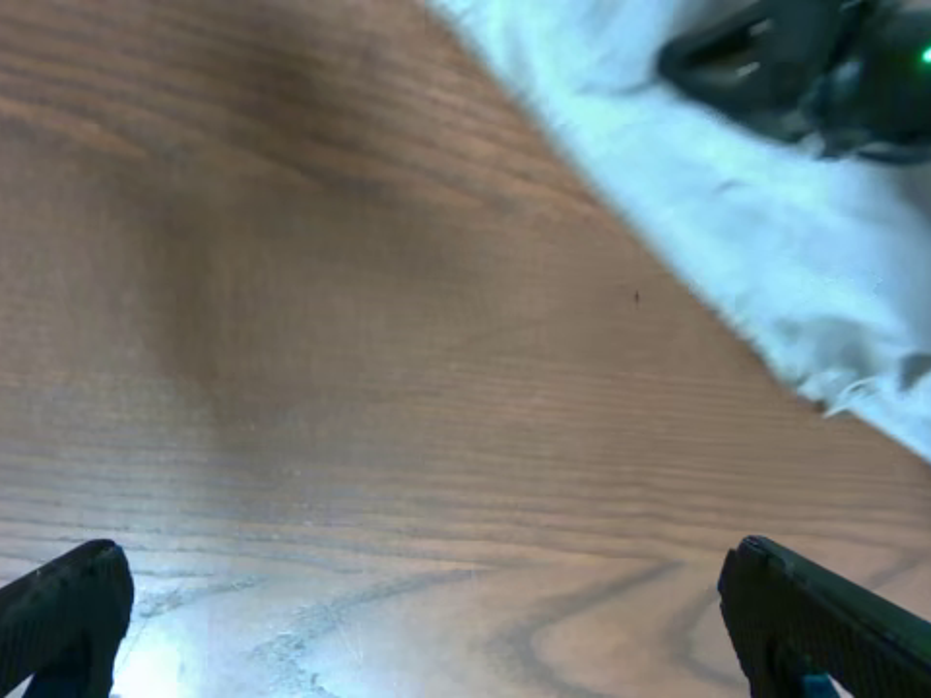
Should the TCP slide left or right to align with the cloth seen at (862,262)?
right
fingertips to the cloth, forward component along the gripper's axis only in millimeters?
320 mm
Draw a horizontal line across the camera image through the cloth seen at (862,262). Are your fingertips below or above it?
below
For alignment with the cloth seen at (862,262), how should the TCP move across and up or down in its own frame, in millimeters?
282 mm right; 56 mm down
